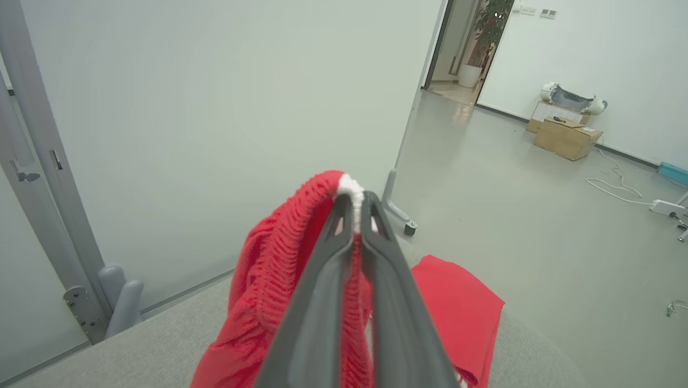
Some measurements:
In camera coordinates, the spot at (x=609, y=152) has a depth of 296.2 cm.
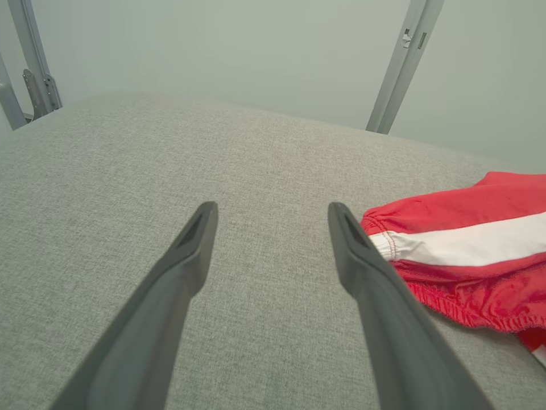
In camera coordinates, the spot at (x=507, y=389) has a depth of 18.1 cm.
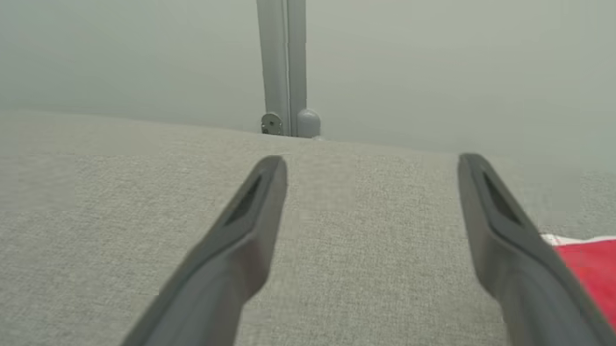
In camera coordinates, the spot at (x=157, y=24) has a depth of 71.0 cm.
